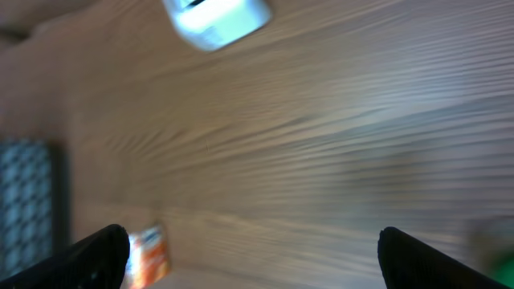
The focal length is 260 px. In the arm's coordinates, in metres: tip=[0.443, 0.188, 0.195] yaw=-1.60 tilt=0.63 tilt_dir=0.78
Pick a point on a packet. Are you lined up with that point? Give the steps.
Packet: pixel (148, 267)
Going straight down, the gripper lands at: (345, 175)
Error right in the picture ≈ -0.256 m
Error up in the picture ≈ -0.143 m
Picture right, in the arm's axes = (cos(yaw), sin(yaw)) = (cos(-1.60), sin(-1.60)) = (-0.029, -1.000)
Picture up, in the arm's axes = (-sin(yaw), cos(yaw)) = (1.000, -0.029)
Move = error right × picture right + error up × picture up = -0.256 × (-0.029, -1.000) + (-0.143) × (1.000, -0.029) = (-0.136, 0.260) m
New position = tip + move = (0.443, 0.188) + (-0.136, 0.260) = (0.307, 0.448) m
Distance to move = √((-0.136)² + 0.260²) = 0.293 m
Lined up (within 0.02 m)? 0.293 ≥ 0.02, so no
